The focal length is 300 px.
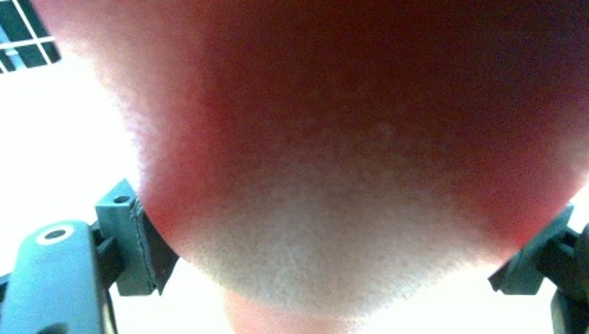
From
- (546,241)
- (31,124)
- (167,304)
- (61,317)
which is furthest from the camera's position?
(31,124)

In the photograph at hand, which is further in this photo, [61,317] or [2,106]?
[2,106]

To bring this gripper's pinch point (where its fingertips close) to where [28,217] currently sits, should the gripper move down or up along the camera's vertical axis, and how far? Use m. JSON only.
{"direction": "down", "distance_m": 0.030}

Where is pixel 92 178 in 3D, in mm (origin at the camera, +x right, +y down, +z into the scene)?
(-145, 8, 215)

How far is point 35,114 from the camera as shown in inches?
10.70

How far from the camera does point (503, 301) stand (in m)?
0.17

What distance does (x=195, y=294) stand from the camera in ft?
0.53

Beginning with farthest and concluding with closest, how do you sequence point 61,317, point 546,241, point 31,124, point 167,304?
1. point 31,124
2. point 167,304
3. point 546,241
4. point 61,317

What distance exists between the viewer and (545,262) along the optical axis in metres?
0.07

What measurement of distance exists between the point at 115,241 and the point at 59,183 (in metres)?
0.19

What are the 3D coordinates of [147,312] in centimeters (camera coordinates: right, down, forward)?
(-7.7, 7.6, 15.6)

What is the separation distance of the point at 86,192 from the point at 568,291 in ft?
0.80

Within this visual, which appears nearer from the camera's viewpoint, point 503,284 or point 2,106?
point 503,284

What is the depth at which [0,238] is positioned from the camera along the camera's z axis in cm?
17.6

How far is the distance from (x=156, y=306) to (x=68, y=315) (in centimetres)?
12.7

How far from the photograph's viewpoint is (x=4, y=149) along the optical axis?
0.770ft

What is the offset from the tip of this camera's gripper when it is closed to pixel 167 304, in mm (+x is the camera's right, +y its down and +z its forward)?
(-77, 71, 48)

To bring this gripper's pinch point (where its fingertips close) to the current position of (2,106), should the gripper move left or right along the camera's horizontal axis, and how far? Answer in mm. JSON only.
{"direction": "left", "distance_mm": 282}

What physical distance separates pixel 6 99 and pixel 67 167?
0.14 m

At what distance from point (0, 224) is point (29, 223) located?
0.02m

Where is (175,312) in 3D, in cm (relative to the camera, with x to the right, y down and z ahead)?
(-6.2, 7.5, 15.6)

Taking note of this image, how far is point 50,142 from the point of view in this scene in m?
0.24

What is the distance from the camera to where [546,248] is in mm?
69

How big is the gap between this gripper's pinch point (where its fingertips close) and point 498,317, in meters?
0.14

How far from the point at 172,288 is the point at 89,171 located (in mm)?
118

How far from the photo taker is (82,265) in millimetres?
57
